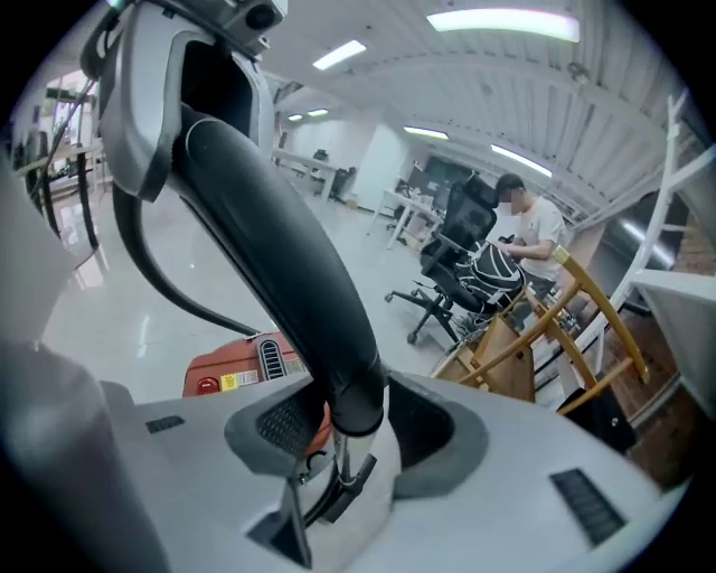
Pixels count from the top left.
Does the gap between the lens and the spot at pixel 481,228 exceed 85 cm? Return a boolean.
true
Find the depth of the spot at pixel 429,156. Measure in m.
3.929 m
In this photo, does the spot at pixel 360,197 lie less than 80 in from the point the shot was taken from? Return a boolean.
false
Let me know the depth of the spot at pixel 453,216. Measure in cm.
101.7 cm
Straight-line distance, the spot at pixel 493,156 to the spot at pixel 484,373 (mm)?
4774 mm
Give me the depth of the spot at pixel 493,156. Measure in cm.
258.0 cm
